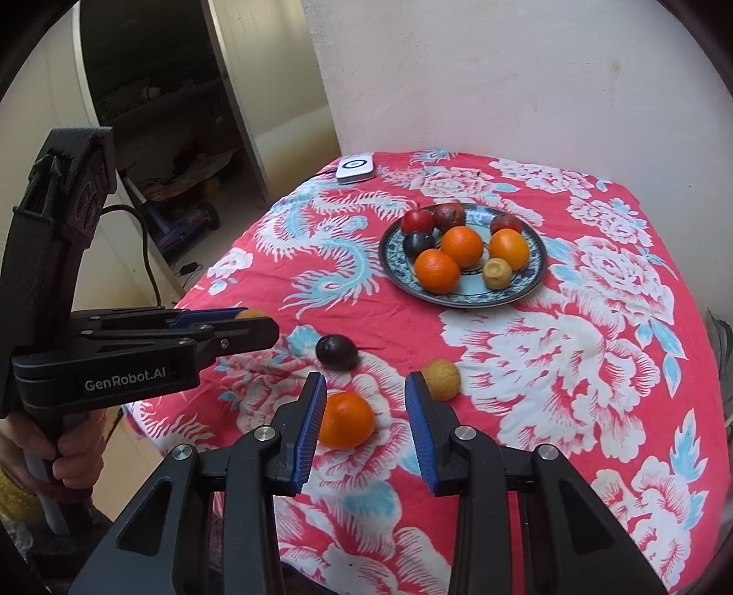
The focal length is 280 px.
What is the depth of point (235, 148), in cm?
243.1
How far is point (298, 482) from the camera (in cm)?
6.6
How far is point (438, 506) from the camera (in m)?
0.11
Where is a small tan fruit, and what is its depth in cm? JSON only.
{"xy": [441, 375], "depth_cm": 14.6}
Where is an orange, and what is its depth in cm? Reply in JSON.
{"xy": [347, 426], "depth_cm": 13.2}
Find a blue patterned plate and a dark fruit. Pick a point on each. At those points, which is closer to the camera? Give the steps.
Blue patterned plate: at (472, 294), depth ≈ 20.1 cm
Dark fruit: at (337, 352), depth ≈ 17.2 cm
Compare the depths: 17.2 < 20.1
Closer to the camera: dark fruit
